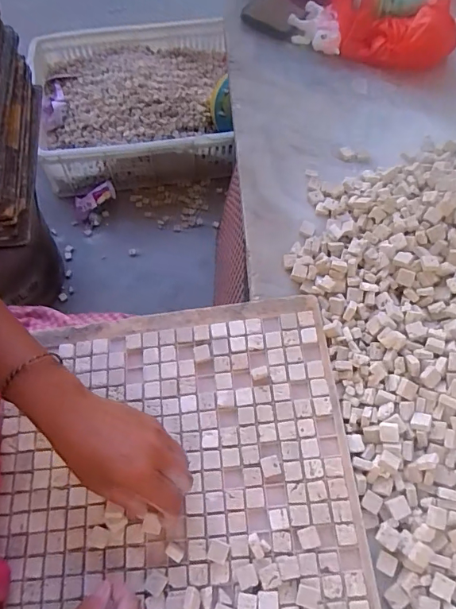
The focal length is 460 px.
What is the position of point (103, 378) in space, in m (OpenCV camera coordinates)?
(-0.123, 0.074, 0.455)

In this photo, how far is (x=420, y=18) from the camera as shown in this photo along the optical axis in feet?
2.028

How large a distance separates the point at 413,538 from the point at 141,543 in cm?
22.4

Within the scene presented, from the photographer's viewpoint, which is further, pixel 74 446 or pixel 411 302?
pixel 411 302

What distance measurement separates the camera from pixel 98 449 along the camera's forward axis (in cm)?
33.9

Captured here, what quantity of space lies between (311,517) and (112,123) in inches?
37.04

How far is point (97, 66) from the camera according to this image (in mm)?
1131

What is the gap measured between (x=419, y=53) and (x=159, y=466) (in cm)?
63.3

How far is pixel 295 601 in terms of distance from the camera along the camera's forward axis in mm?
352

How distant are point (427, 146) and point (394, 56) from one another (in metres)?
0.148

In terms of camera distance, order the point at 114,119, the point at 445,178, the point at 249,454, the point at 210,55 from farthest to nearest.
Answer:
1. the point at 210,55
2. the point at 114,119
3. the point at 445,178
4. the point at 249,454

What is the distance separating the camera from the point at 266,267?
0.511m

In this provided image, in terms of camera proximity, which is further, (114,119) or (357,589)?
(114,119)

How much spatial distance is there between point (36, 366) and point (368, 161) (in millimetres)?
452

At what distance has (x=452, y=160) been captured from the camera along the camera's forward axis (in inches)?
22.04

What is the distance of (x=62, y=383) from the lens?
358 mm

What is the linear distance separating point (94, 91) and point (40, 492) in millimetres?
969

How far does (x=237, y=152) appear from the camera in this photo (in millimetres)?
582

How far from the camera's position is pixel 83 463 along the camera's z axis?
344 millimetres

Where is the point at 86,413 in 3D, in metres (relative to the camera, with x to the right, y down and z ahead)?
(-0.108, 0.083, 0.352)

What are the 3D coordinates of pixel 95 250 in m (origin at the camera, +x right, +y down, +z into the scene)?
(-0.308, -0.127, 1.068)

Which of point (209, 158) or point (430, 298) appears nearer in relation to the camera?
point (430, 298)

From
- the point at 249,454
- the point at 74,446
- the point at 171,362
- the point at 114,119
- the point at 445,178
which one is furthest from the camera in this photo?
the point at 114,119
